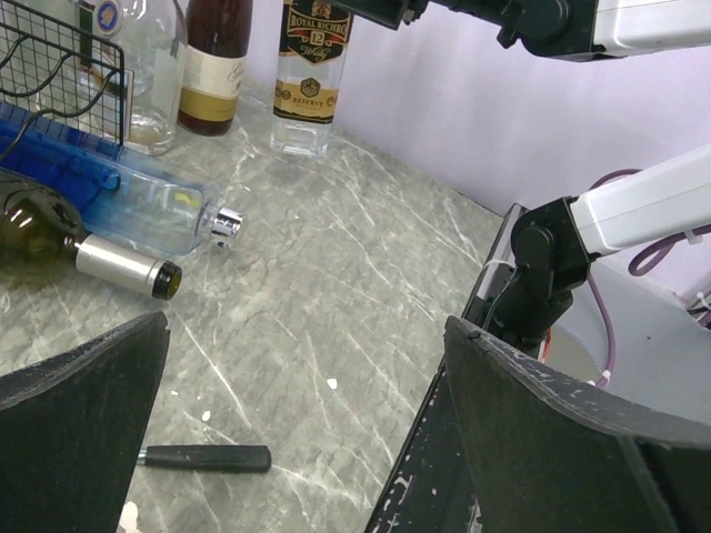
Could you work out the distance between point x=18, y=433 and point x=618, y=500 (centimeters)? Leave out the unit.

8.9

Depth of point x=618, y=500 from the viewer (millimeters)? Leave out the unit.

65

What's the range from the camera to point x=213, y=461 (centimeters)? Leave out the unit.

30.5

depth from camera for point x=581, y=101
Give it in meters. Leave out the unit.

0.661

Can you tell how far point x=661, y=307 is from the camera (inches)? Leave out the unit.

26.8

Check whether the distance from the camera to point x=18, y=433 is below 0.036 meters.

no

